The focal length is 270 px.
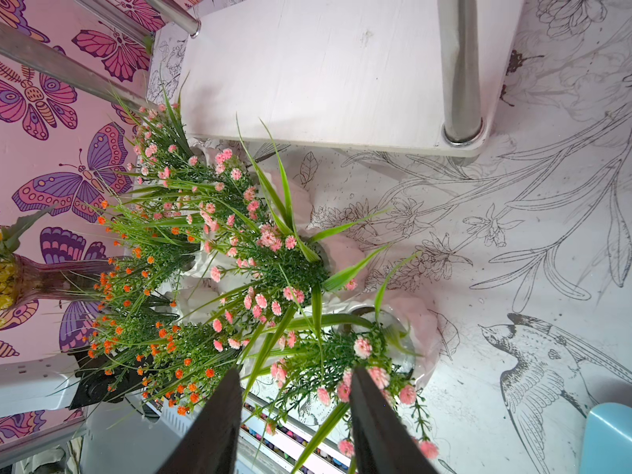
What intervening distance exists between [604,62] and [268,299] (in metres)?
0.34

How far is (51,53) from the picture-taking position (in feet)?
1.02

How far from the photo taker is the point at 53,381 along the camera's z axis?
35.6 cm

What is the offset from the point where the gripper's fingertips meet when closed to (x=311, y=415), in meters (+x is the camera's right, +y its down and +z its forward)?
(0.000, 0.168, 0.258)

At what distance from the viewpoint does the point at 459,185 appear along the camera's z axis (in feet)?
0.96

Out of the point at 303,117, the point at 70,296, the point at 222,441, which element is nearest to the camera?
the point at 222,441

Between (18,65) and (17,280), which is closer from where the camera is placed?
(17,280)

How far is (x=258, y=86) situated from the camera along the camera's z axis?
36.5cm

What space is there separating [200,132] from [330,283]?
1.163ft

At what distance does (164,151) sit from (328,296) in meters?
0.28

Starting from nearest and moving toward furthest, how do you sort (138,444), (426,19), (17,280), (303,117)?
1. (426,19)
2. (303,117)
3. (17,280)
4. (138,444)

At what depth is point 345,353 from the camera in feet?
0.58

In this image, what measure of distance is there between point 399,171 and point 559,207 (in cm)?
14.3

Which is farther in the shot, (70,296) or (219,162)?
(70,296)

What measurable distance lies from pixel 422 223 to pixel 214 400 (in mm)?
279

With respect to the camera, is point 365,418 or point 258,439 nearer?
point 365,418

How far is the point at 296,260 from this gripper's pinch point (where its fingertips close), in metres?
0.14

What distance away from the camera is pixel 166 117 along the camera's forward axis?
358mm

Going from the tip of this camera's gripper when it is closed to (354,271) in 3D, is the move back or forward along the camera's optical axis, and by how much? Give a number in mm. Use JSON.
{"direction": "forward", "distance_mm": 87}

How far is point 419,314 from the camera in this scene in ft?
0.82

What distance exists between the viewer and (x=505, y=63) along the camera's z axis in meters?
0.23

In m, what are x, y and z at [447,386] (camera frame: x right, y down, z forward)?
(0.129, 0.139, 0.281)

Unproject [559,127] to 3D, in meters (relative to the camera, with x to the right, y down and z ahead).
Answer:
(0.216, -0.092, 0.257)

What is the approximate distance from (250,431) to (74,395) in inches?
10.61

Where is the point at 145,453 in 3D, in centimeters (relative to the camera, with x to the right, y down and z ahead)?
(-35.1, 41.3, 52.3)

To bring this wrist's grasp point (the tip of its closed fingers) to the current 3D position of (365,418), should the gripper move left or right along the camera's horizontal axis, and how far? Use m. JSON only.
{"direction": "right", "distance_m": 0.022}

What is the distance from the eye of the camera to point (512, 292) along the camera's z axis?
26.3cm
